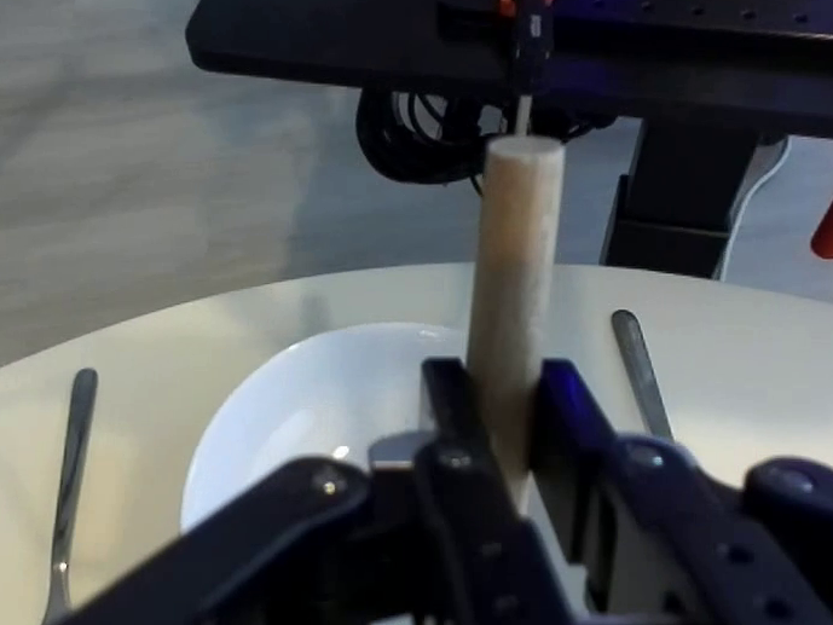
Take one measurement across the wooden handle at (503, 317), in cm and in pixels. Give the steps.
Actual size ≈ 1.3 cm
Edges: (471, 314), (543, 321)
Size in pixels = √((543 − 471)² + (321 − 314)²) = 72 px
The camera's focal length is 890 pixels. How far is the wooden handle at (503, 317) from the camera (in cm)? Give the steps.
Distance = focal length × actual size ÷ size in pixels = 890 × 1.3 ÷ 72 = 16.1 cm
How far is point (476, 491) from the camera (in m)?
0.118
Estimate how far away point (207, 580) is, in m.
0.100
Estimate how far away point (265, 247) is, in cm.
150.3
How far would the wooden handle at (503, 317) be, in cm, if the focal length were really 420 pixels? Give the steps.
Distance = focal length × actual size ÷ size in pixels = 420 × 1.3 ÷ 72 = 7.6 cm
